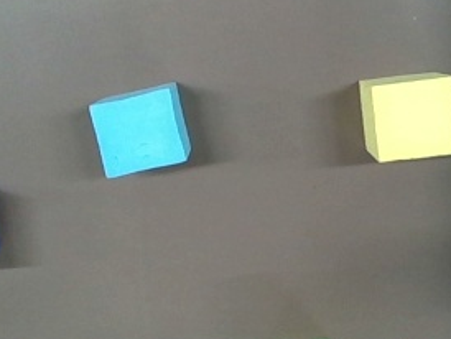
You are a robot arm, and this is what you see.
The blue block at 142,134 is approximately 7 cm in width.
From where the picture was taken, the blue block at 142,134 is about 48 cm away.
